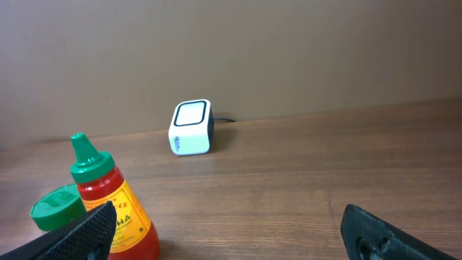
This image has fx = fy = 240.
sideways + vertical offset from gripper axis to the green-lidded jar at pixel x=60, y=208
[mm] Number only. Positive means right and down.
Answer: -214, 142
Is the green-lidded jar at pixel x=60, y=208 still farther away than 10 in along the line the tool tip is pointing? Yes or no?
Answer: No
